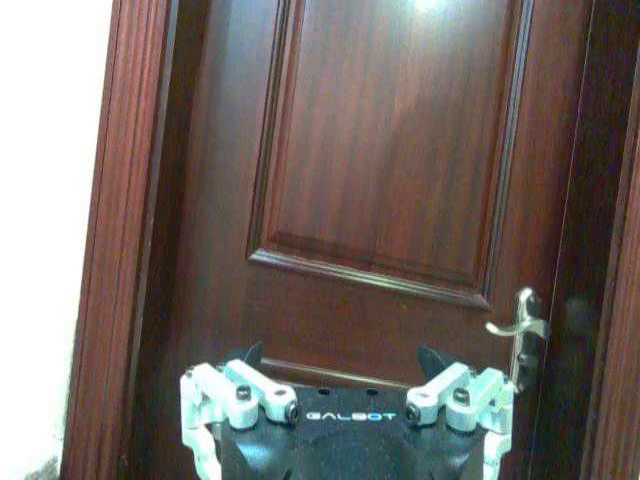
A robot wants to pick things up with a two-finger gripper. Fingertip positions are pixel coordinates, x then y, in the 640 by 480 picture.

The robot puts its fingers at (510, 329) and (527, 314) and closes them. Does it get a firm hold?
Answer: No

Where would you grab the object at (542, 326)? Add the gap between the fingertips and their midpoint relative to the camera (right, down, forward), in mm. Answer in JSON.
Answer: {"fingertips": [[503, 310], [509, 340]], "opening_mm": 42, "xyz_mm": [324, 110, 574]}

